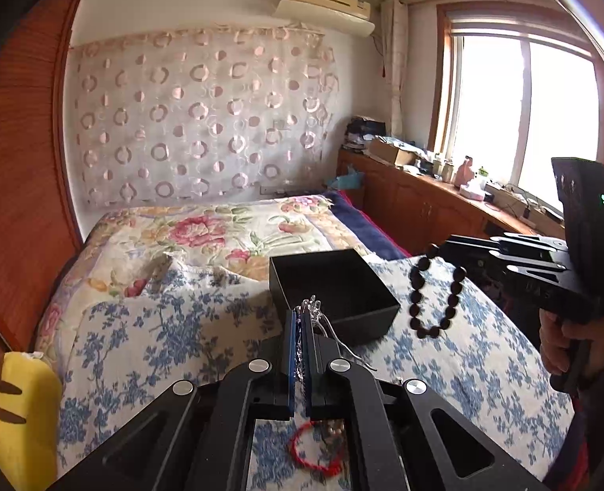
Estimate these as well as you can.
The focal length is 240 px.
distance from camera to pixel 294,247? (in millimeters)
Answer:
Approximately 1008 millimeters.
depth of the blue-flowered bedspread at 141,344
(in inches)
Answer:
Approximately 9.1 inches.
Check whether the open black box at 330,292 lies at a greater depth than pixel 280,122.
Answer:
No.
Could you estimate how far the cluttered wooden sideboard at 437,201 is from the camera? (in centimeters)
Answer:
Approximately 133.6 centimeters.
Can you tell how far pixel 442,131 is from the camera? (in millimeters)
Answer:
Approximately 1624 millimeters.
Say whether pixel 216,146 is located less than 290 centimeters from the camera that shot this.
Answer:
Yes.
